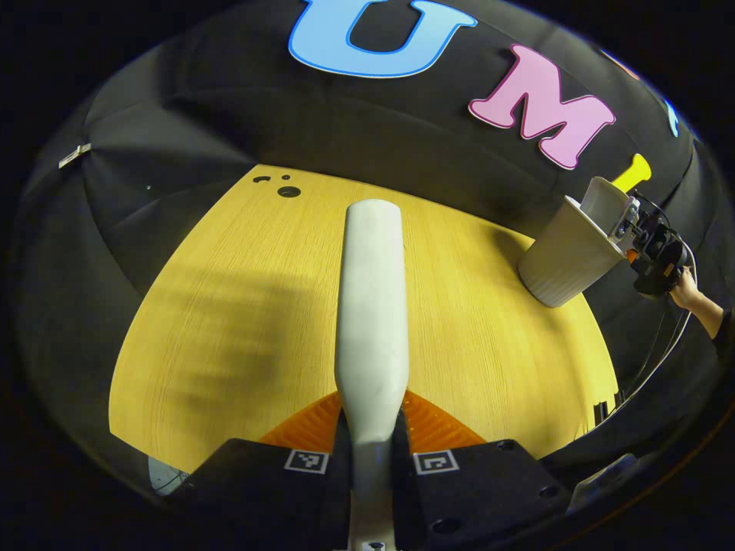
Check whether the wooden table at pixel 246,307 lies at a greater depth than the small broom at pixel 372,307.
=> Yes.
What's the distance between the wooden table at pixel 246,307 and the bin at pixel 563,257? Tell me briefly.
=> Roughly 0.630 m.
Which is nearest the camera out of the bin at pixel 563,257 and pixel 479,222? Tell me briefly.
=> The closer one is the bin at pixel 563,257.
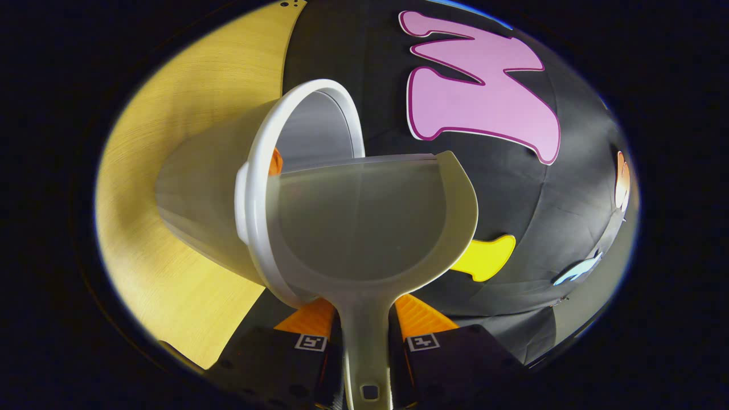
Check whether the pale dustpan at pixel 364,228 lies at a greater depth than pixel 386,302.
=> Yes.
What's the distance between the pale dustpan at pixel 364,228 and pixel 390,262? Tell me briefly.
=> Roughly 0.042 m.
Which is nearest the camera out of pixel 520,238 and pixel 390,262? Tell me briefly.
=> The closer one is pixel 390,262.
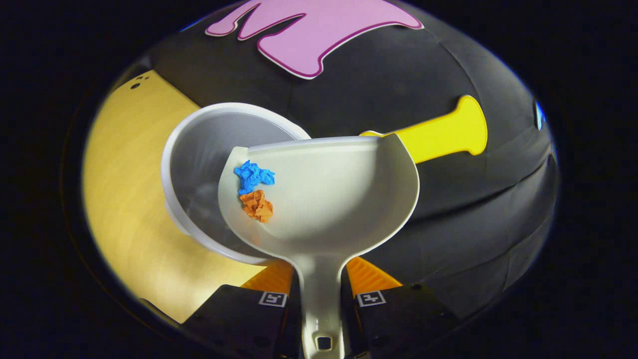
What's the distance between the white dustpan at pixel 339,199 and the blue paper scrap at pixel 253,175? Tell me briefly.
=> Roughly 0.099 m.
